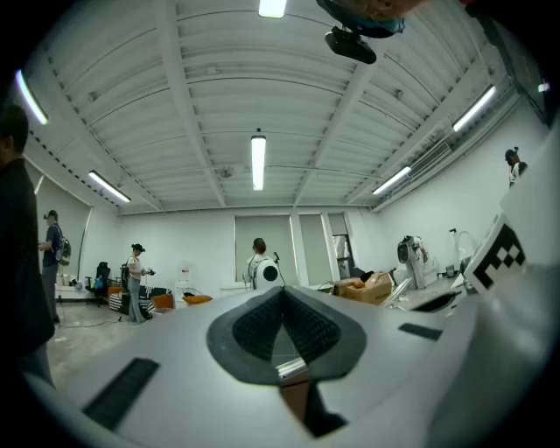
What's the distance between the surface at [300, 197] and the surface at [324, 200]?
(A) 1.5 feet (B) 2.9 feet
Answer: B
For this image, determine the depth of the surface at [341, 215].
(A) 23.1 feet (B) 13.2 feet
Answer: B
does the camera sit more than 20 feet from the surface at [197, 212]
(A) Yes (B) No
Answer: B
